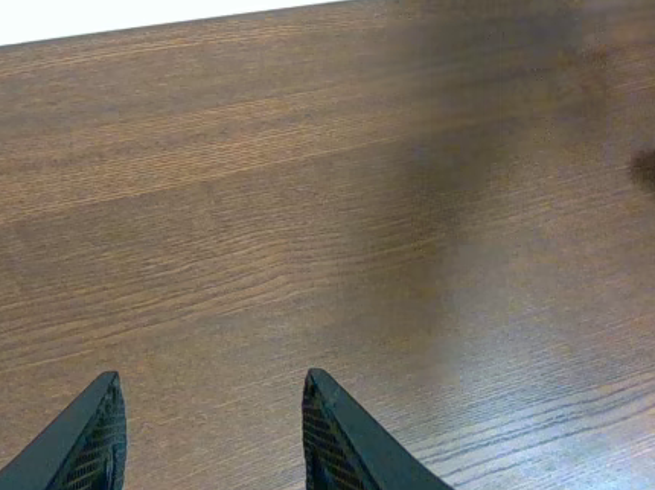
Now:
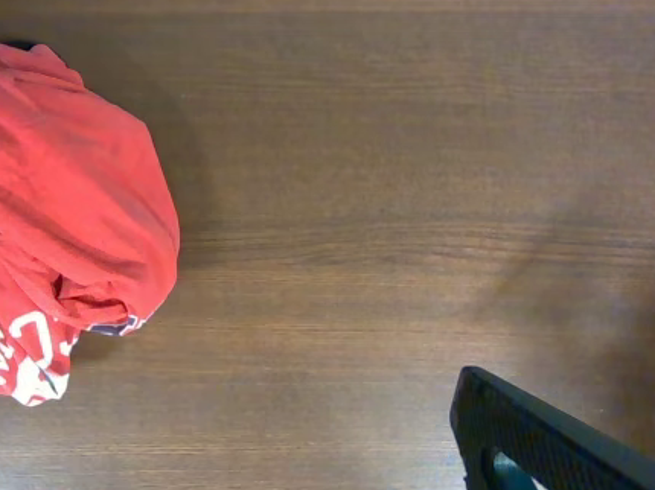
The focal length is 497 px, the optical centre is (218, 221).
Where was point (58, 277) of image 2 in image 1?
out of view
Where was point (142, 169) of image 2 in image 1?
out of view
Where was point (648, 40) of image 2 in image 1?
[469, 163]
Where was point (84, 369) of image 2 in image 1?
out of view
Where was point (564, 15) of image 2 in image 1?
[378, 150]
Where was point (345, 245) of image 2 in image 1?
out of view
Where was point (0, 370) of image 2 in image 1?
out of view
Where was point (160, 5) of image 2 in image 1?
out of view
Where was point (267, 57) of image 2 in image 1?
[6, 297]
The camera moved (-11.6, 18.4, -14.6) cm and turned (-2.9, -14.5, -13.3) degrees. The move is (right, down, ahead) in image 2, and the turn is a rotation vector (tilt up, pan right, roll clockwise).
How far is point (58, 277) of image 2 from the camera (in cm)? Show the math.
Same point in image 1: out of view, so can't triangulate
Estimated depth: about 39.3 cm
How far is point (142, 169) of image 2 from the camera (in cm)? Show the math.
Same point in image 1: out of view, so can't triangulate
Estimated depth: about 45.8 cm
